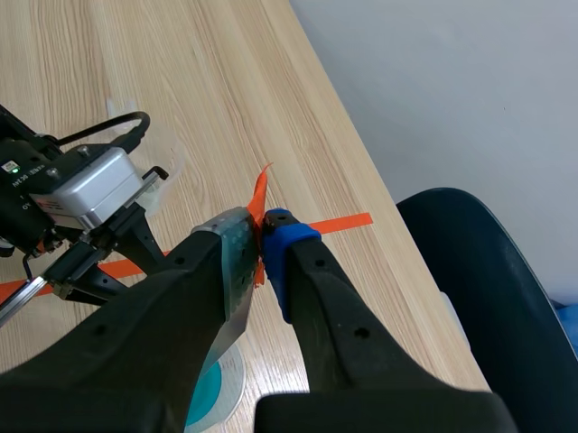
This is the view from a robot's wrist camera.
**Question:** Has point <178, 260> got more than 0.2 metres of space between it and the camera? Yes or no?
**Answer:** no

